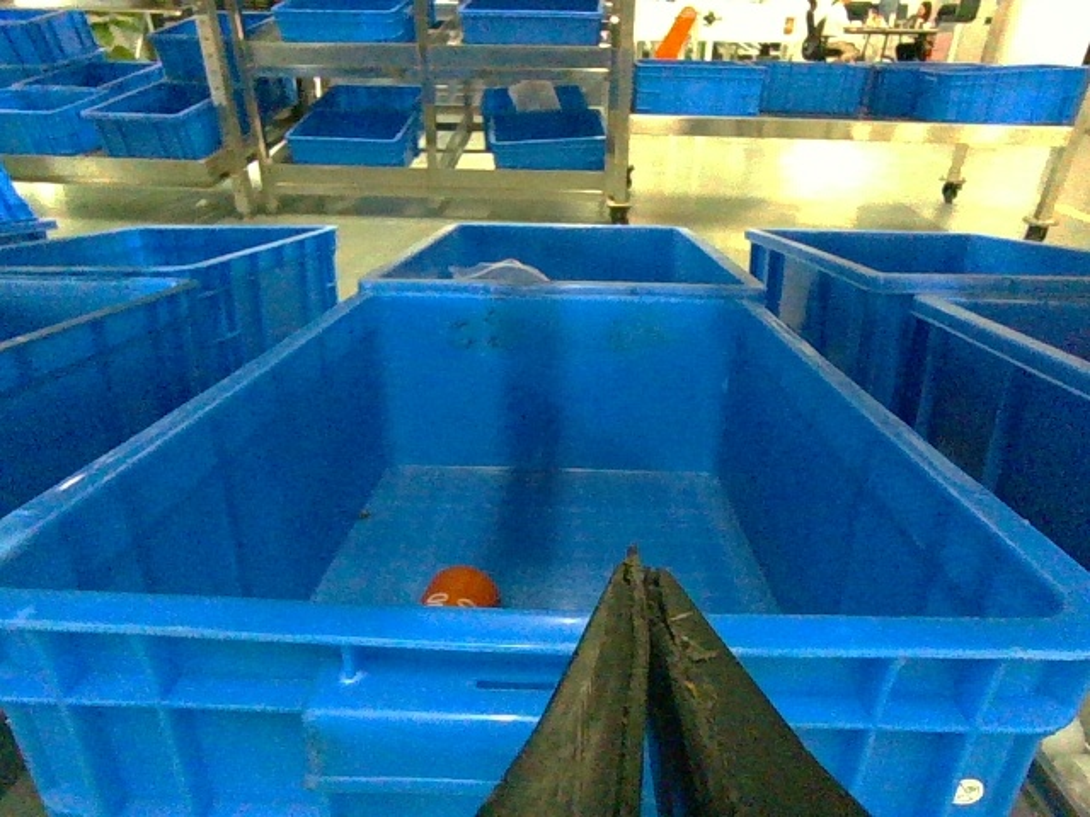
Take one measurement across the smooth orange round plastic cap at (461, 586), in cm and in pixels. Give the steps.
True size ≈ 3.9 cm
Endpoints: (428, 586), (496, 586)
Size in the image = 496 - 428 = 68 px
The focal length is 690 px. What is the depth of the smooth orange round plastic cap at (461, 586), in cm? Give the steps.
Distance = focal length * true size / size in the image = 690 * 3.9 / 68 = 39.6 cm
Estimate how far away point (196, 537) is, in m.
0.30
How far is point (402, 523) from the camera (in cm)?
52.3
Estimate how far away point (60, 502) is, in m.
0.22
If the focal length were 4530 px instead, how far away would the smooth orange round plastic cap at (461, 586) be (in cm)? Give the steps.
Distance = focal length * true size / size in the image = 4530 * 3.9 / 68 = 259.8 cm
